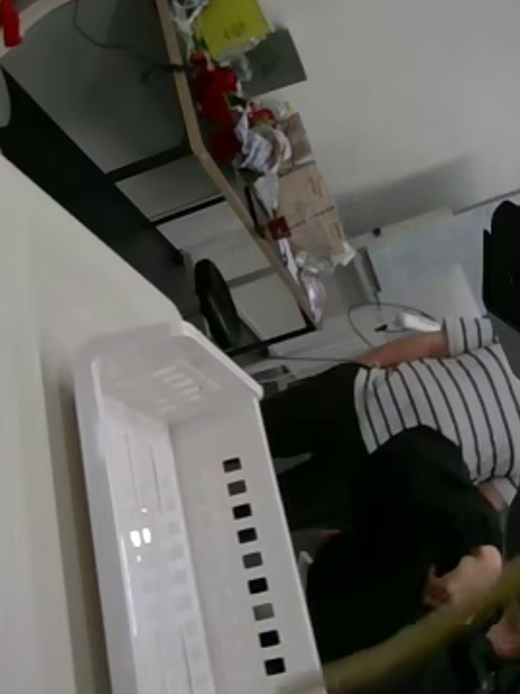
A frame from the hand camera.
How far is the surface at <346, 167> from where the picture was taken?
a: 2.28 m
b: 3.51 m
-> b
How far from the camera would you say the surface at <227, 318> is?
a: 1.64 m
b: 2.70 m
-> b
The surface at <132, 354> is how far from the camera?
a: 0.66 m
b: 0.34 m
-> a
Tell me the distance between the surface at <132, 354> and the surface at <459, 169>.
a: 6.89 m
b: 3.41 m
-> b
